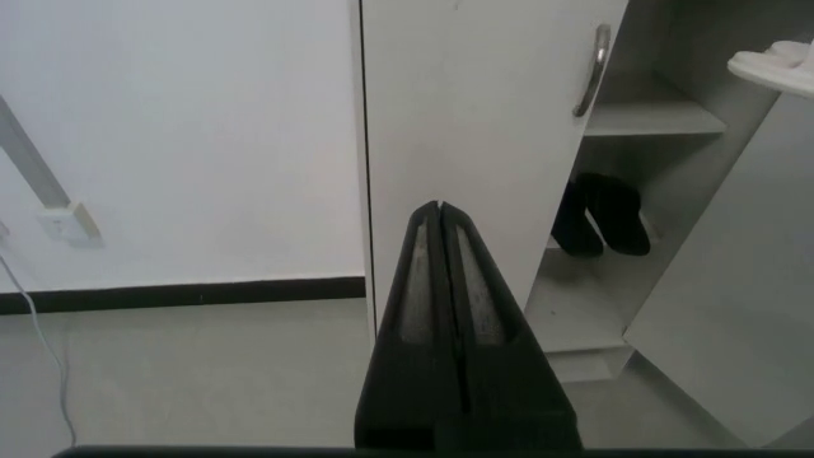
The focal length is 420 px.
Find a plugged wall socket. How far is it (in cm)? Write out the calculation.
Pixel: (69, 224)
Edges: (46, 230), (90, 218)
Apparent size = √((90 − 46)² + (230 − 218)²) = 46 px
Actual size ≈ 8.8 cm
Distance = focal length × actual size ÷ apparent size = 420 × 8.8 ÷ 46 = 80.3 cm
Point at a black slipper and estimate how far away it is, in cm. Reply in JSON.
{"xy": [612, 197], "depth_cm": 78.6}
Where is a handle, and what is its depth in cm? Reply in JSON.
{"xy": [603, 31], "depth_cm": 40.3}
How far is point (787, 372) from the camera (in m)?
0.597
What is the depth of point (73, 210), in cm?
81.3
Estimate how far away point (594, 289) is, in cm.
93.4
